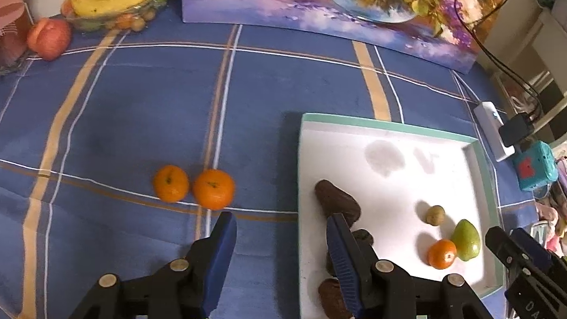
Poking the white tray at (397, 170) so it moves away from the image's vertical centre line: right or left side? left
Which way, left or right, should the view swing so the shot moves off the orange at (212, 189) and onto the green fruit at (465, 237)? right
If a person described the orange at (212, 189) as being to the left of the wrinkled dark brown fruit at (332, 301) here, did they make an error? no
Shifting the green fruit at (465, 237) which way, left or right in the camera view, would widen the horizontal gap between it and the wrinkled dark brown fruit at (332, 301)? right
